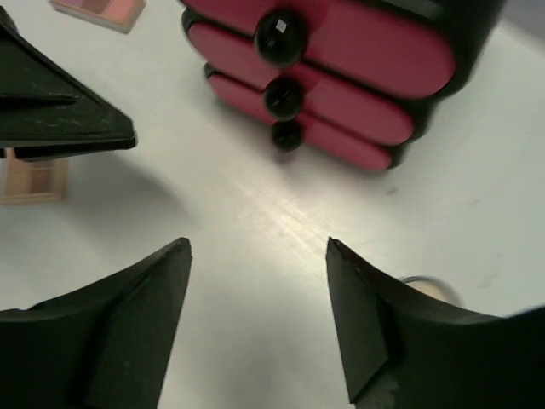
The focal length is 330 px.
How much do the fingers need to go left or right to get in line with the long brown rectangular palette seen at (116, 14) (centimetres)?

Estimate: 17.4 centimetres to the left.

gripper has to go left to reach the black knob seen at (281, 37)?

nope

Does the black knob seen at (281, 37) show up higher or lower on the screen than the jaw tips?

The black knob seen at (281, 37) is higher in the image.

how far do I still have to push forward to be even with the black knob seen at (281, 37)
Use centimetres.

10.2 centimetres more.

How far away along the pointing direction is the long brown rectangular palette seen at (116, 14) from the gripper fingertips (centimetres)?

It's 32.5 centimetres.

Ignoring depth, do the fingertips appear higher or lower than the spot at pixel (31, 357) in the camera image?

In the camera image, the fingertips appear higher than the spot at pixel (31, 357).

